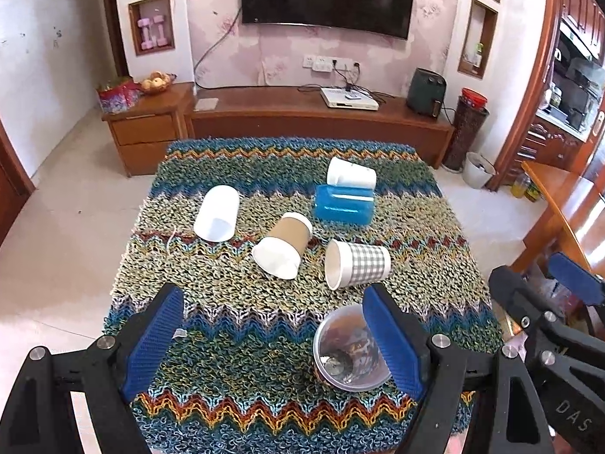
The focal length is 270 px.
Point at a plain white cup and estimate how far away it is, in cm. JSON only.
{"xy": [215, 223], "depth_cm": 42.2}
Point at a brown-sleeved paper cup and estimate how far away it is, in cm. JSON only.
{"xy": [278, 253], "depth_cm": 36.4}
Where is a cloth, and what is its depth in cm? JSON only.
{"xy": [237, 391], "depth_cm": 28.9}
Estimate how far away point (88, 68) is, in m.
2.040
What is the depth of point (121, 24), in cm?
116.8
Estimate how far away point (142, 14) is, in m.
1.197
